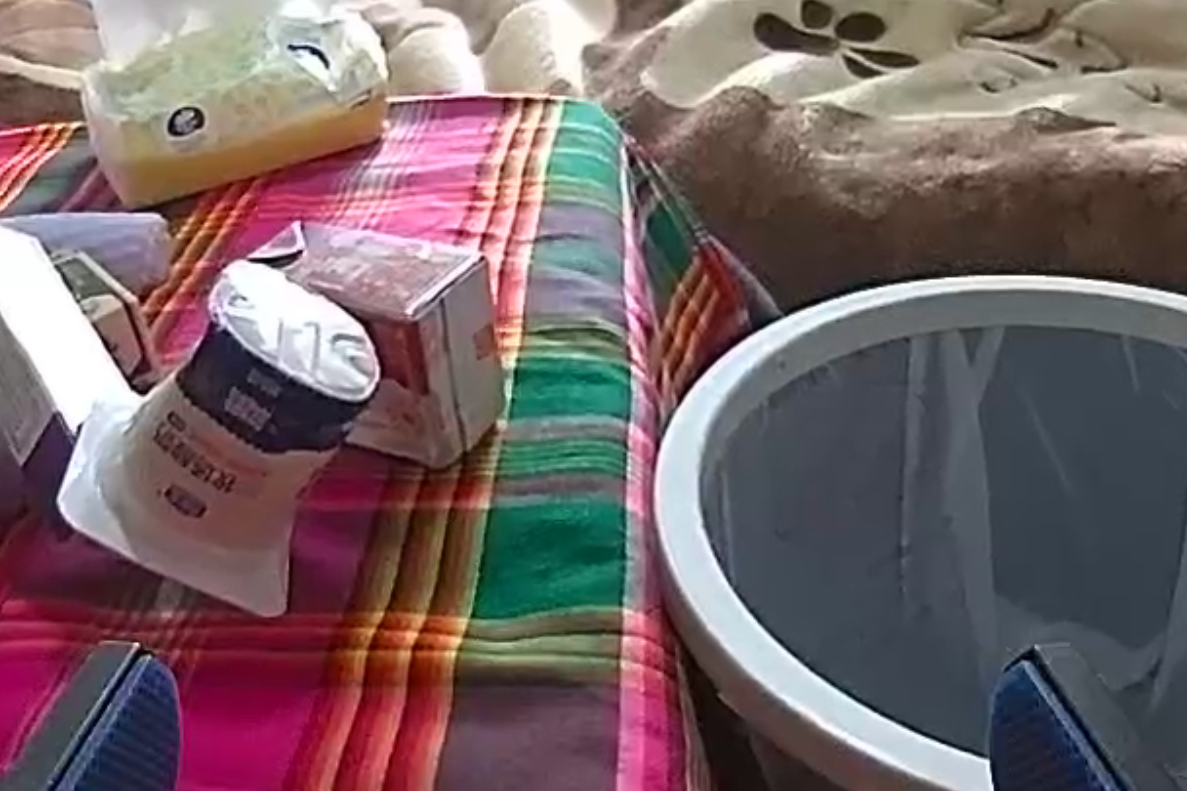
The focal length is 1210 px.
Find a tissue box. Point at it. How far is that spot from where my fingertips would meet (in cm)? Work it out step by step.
Where the fingertips would meet: at (580, 685), depth ≈ 12.9 cm
Tissue box: at (422, 301), depth ≈ 30.8 cm
Ahead = object depth − fingertip depth = 30.8 − 12.9 = 17.9 cm
Right of the fingertips ≈ -3.9 cm
Down from the fingertips ≈ -5.0 cm
Straight-line distance = √(ahead² + right² + down²) = √(17.9² + (-3.9)² + (-5.0)²) = 19.0 cm
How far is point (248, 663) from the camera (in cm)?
26.2
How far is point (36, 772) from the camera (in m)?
0.089
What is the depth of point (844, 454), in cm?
39.4
